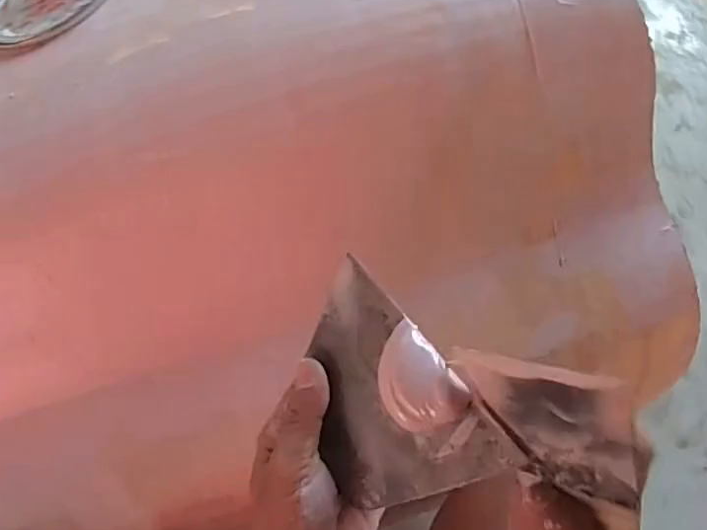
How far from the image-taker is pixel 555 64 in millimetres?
484

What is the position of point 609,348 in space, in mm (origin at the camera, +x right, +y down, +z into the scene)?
(246, 78, 542)

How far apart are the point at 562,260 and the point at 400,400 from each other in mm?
284

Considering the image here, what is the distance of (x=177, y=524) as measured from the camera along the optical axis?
0.466 metres

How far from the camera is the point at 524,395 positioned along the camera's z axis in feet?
0.858

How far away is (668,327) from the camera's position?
55.6 centimetres

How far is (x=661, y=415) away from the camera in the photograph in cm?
87.7

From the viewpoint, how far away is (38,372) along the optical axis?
44.7cm

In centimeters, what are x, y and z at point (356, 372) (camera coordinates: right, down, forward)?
(0.1, 5.8, 32.7)

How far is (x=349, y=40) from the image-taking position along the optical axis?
45.5cm

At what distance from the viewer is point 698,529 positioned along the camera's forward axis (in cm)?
78.1

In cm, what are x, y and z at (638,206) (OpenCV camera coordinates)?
(27.4, -5.9, 53.8)

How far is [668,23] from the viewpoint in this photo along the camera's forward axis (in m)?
1.391
